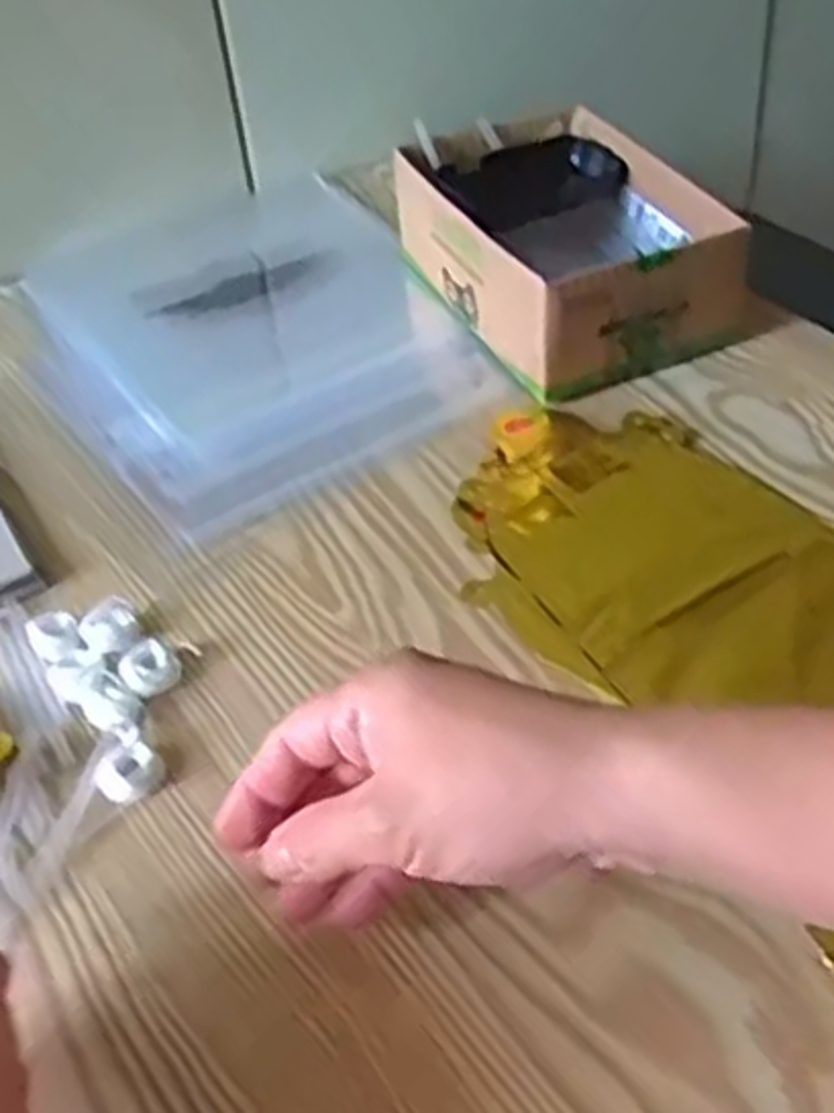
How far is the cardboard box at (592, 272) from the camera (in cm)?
67.6
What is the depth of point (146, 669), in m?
0.482
